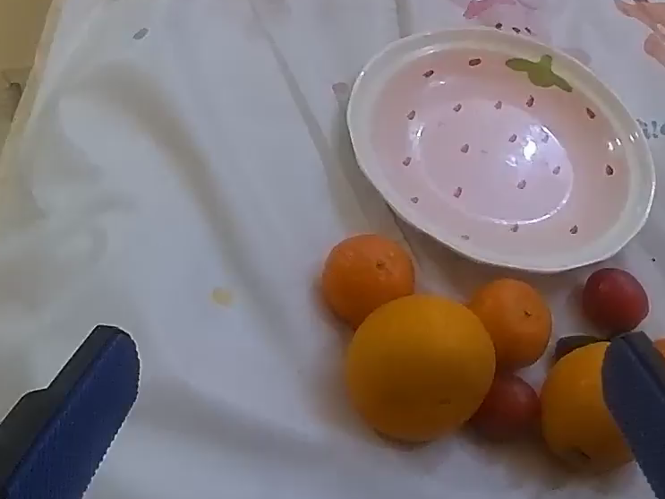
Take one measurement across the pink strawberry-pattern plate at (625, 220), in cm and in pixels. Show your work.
Physical span ~ 19.9 cm
Edge pixels: (356, 79), (646, 219)
Apparent span = sqrt((646 - 356)**2 + (219 - 79)**2) = 322 px
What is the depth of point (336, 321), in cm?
25.4
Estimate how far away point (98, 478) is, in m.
0.177
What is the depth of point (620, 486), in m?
0.210
